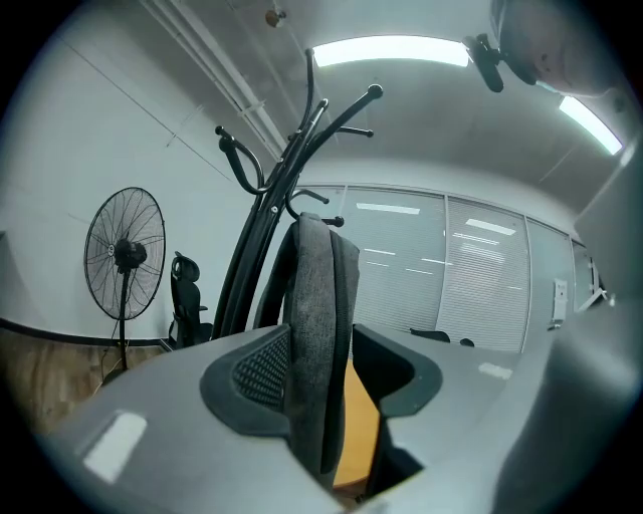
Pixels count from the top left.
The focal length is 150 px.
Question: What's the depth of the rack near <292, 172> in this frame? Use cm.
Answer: 23.5 cm.

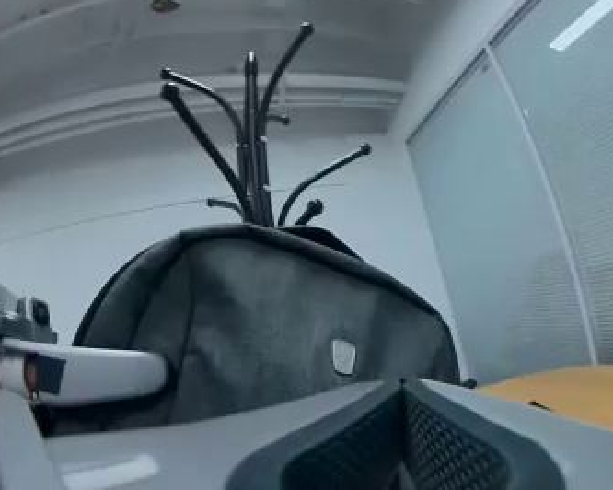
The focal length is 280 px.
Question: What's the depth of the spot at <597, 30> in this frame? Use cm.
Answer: 50.5 cm.

